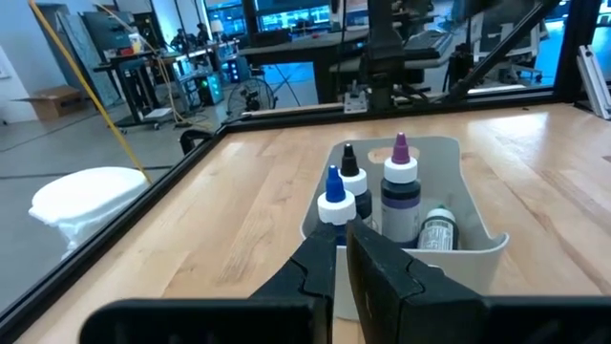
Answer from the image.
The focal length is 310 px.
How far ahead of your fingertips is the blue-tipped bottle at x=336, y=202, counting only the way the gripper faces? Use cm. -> about 9.9 cm
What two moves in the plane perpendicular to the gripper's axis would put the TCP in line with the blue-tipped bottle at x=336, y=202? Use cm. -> 0.9 cm right, 3.5 cm down
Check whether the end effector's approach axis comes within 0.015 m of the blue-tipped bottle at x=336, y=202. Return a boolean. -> false
